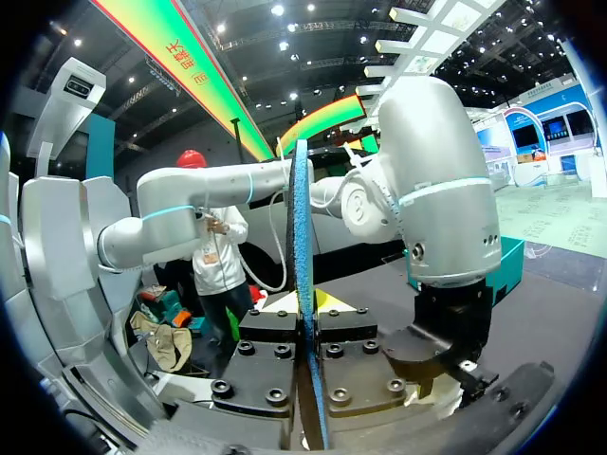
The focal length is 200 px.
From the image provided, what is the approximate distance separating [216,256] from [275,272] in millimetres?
1689

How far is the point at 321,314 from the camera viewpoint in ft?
0.291

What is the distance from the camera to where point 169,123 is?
512.4 centimetres

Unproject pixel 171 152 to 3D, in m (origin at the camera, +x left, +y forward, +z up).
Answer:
(5.023, 5.867, 2.435)

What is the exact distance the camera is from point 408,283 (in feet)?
2.276

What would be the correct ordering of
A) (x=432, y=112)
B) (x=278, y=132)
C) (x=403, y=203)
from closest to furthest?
(x=432, y=112), (x=403, y=203), (x=278, y=132)

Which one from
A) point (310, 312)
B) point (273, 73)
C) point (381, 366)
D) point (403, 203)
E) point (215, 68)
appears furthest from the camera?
point (273, 73)

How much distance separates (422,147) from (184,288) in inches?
140.19

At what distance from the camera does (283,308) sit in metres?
0.095

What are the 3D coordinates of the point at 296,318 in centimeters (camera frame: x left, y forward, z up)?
(0.5, 8.6, -4.7)

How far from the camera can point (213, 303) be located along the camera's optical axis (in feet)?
3.772

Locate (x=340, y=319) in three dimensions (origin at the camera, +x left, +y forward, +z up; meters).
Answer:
(-0.014, 0.082, -0.046)

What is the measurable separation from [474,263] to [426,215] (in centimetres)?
5.5

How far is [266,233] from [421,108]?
263.5 cm

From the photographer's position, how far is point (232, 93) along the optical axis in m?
5.100

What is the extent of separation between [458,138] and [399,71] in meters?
7.912

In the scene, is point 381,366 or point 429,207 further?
point 429,207

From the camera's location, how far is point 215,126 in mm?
6172

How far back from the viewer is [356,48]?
4493 mm

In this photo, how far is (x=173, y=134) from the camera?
5692 millimetres

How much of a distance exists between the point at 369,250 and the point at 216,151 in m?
6.093

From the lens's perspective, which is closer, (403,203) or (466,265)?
(466,265)

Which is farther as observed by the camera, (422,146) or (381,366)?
(422,146)
